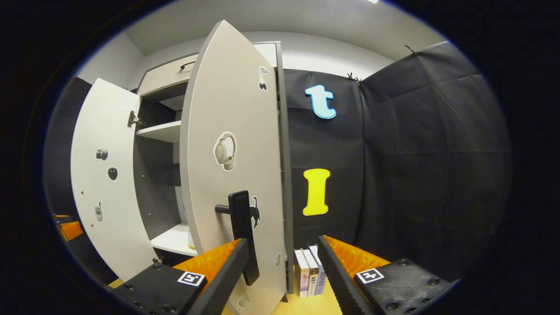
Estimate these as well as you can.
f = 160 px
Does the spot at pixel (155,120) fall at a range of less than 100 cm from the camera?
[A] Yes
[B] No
A

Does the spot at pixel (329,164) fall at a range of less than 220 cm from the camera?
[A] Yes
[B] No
A

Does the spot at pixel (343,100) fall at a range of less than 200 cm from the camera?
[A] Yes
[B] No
A

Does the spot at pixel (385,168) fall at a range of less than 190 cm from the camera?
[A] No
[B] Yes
B

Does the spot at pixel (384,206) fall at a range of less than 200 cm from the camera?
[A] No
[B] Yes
B

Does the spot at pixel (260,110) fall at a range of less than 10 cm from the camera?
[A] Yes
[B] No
B

